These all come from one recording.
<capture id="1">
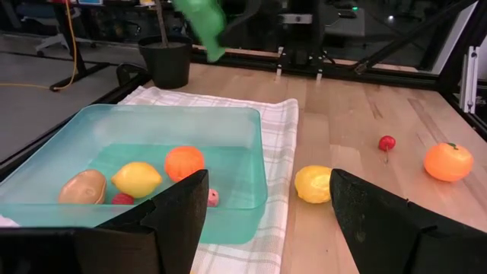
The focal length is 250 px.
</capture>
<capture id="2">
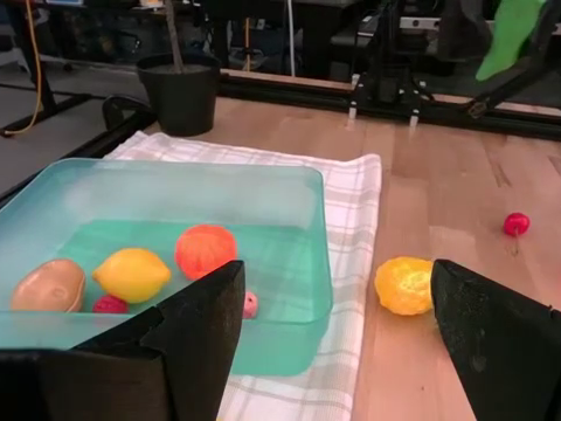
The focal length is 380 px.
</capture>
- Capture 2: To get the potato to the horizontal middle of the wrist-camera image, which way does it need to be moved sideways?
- Right
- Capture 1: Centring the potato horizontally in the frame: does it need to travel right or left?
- Right
